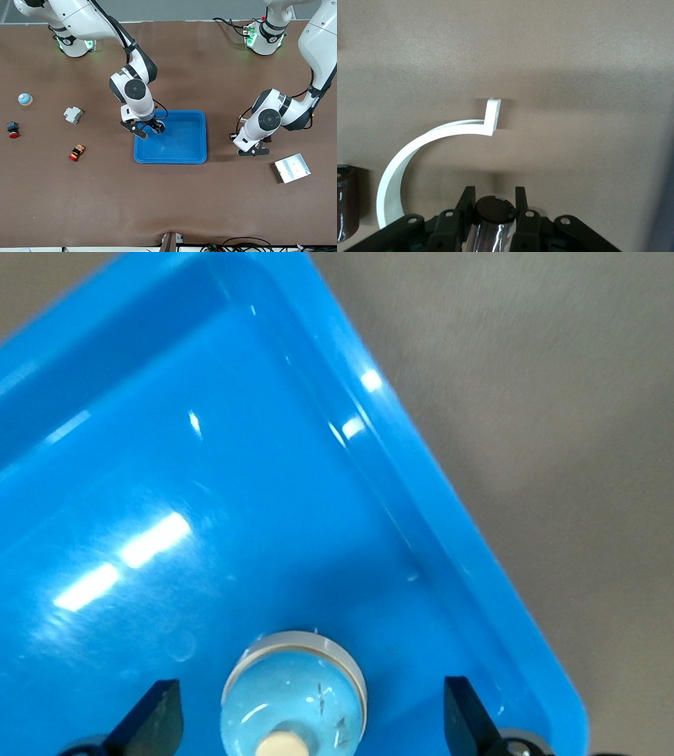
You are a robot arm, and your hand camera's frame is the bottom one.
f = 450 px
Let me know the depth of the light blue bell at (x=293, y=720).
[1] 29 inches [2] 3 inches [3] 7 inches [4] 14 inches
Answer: [3] 7 inches
